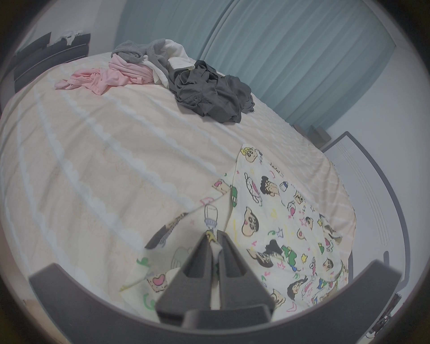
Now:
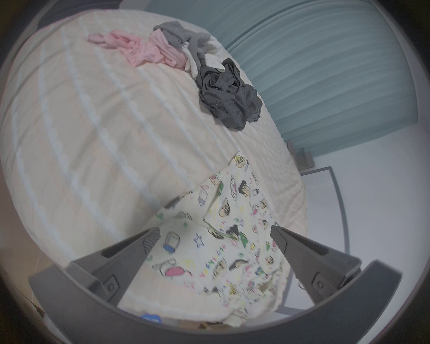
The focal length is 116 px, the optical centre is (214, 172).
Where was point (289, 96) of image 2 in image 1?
[275, 80]
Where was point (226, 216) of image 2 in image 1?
[255, 233]
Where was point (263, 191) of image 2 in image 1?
[292, 181]
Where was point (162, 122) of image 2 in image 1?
[132, 135]
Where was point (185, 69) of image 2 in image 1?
[154, 82]
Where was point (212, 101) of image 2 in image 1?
[190, 98]
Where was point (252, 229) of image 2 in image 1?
[297, 236]
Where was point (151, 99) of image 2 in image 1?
[117, 117]
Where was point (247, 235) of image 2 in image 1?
[293, 247]
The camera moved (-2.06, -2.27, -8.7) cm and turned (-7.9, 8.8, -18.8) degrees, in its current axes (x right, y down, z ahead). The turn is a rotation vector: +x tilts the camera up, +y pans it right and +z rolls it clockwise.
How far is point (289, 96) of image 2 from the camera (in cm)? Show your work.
Same point in image 1: (275, 80)
Lens distortion: too large to triangulate
Depth: about 102.5 cm
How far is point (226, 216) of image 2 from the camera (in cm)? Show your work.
Same point in image 1: (255, 233)
Lens distortion: too large to triangulate
Depth: about 27.6 cm
